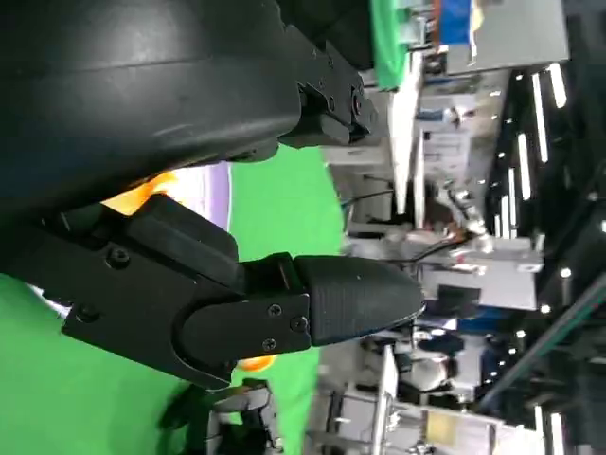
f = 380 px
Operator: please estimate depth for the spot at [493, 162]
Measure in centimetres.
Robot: 499.5 centimetres.
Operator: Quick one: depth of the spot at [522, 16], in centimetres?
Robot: 123.2 centimetres.
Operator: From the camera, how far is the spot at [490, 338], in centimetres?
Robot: 464.8 centimetres.
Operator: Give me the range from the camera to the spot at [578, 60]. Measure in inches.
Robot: 150.3 inches.
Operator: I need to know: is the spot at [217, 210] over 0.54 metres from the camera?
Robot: No.
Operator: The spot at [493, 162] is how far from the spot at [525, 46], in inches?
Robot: 166.8 inches.
